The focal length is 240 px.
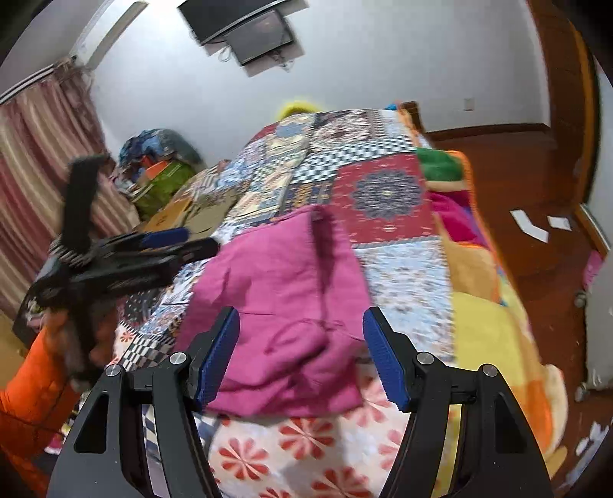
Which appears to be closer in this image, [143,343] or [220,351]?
[220,351]

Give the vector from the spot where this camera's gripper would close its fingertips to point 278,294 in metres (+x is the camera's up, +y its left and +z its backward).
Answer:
(0.003, 0.019, -0.067)

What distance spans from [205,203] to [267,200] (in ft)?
0.96

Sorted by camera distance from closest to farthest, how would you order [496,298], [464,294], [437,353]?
[437,353] < [464,294] < [496,298]

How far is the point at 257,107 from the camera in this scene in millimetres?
1427

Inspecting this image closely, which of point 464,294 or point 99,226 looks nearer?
point 464,294

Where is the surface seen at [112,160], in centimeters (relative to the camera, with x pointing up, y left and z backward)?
(89.1, 178.7, -159.5)

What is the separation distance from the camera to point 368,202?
1.148ft

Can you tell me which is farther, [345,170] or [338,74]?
[338,74]

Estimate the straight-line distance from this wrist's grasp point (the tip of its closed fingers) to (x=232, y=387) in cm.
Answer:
8.0

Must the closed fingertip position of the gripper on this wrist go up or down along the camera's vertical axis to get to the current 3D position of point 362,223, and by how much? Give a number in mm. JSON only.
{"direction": "up", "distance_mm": 80}

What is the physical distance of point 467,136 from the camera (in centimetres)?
128.0

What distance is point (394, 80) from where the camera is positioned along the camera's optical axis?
1148 millimetres

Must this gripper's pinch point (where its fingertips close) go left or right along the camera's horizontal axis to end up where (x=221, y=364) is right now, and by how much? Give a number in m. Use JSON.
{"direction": "left", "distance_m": 0.032}

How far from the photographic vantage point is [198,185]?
3.735 feet

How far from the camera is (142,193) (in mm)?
1521

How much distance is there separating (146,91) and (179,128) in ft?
1.62

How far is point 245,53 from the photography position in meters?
1.07

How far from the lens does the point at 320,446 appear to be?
5.11 inches

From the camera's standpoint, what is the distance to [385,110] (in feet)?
1.85

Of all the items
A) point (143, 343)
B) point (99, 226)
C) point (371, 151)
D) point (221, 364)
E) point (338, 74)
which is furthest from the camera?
point (99, 226)

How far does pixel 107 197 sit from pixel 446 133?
8.847 ft

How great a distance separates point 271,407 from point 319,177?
0.40 m

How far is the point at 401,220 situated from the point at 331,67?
143.0 centimetres

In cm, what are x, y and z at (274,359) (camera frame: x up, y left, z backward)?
(-7.1, 1.7, -14.9)

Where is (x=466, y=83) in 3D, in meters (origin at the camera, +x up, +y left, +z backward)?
(1.178, -1.150, -0.997)

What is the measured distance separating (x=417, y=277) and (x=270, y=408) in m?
0.19
